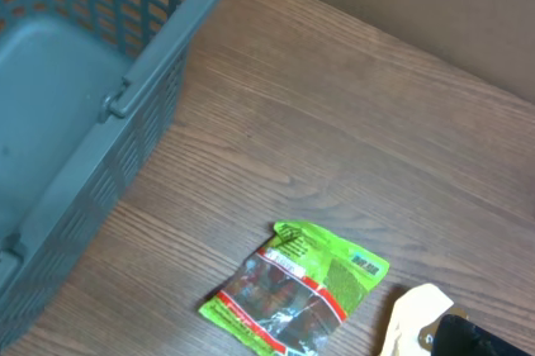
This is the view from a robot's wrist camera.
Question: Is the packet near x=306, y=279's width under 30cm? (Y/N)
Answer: Y

